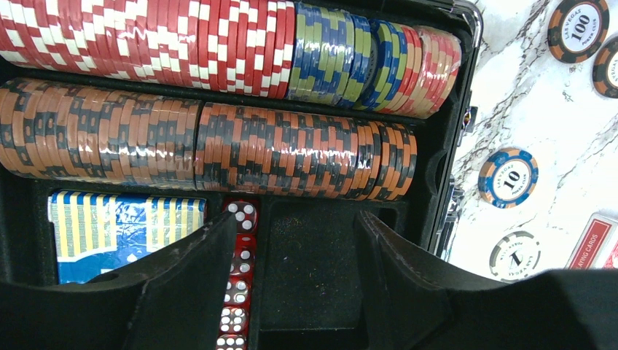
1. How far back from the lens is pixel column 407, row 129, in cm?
15.0 cm
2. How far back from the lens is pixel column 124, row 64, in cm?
11.5 cm
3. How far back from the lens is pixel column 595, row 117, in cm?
21.1 cm
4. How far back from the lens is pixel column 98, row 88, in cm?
12.5 cm
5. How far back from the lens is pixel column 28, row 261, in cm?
13.5 cm
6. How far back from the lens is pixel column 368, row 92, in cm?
13.5 cm
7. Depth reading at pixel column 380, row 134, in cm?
14.2 cm
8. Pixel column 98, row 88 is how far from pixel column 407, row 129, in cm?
13.4 cm
